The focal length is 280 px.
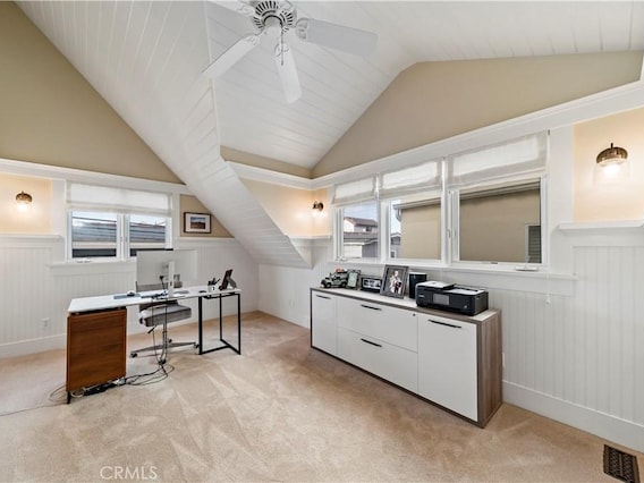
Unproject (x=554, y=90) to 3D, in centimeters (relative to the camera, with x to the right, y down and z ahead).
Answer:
(175, -114, 222)

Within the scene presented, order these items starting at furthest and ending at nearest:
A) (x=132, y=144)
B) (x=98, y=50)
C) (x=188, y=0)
(x=132, y=144) > (x=98, y=50) > (x=188, y=0)

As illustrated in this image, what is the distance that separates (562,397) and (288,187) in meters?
3.48

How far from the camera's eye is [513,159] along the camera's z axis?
8.01 ft

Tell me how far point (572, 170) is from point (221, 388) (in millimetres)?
3346

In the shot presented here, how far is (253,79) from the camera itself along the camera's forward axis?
8.92 ft

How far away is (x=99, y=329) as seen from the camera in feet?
7.76

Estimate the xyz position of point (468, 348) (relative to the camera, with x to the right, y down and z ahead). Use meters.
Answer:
(1.09, 0.80, 2.16)

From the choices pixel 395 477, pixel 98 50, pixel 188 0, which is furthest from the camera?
pixel 98 50

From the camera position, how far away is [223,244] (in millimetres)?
4881

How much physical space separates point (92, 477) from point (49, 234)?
3.08 meters

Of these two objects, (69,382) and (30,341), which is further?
(30,341)

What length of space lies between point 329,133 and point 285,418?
3250 mm

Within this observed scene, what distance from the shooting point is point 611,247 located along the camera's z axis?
78.6 inches

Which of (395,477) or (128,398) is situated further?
(128,398)

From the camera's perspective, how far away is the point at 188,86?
8.22 ft

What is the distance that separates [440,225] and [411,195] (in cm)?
46

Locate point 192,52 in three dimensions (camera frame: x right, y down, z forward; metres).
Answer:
(-1.08, -1.56, 2.25)

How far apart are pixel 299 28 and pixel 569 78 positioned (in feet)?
6.58

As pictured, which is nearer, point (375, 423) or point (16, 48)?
point (375, 423)

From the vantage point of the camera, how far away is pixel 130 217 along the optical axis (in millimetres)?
3967

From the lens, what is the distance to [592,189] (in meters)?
2.09

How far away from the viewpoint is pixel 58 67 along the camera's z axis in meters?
3.41
